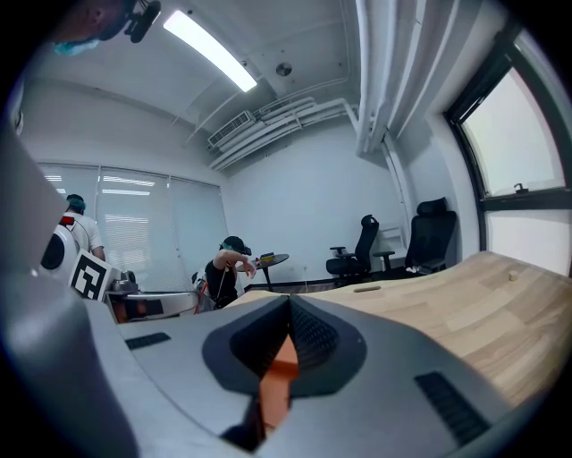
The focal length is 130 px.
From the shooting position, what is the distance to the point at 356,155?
188.3 cm

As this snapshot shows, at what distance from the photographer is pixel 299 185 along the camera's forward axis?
7.407 ft

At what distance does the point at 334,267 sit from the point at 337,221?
2.419 ft

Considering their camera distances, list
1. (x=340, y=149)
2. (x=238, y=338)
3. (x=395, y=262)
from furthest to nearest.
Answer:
1. (x=340, y=149)
2. (x=395, y=262)
3. (x=238, y=338)

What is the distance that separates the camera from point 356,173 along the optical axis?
1905 mm

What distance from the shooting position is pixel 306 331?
7.2 cm

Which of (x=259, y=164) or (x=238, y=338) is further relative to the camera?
(x=259, y=164)

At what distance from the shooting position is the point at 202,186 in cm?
225.2

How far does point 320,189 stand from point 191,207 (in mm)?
2194

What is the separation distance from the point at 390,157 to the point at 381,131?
0.374 m

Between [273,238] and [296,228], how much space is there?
0.469 m

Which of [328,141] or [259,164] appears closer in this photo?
[328,141]

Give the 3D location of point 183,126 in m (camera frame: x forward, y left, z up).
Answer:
(1.893, 2.056, 2.015)

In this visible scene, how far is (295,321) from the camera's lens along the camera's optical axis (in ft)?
0.253

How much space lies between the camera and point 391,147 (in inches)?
51.09

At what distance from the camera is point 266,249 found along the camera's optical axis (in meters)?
2.541

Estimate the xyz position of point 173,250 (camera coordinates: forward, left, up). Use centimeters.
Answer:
(162.6, 166.9, -31.8)

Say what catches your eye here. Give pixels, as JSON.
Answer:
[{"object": "box", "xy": [275, 384]}]
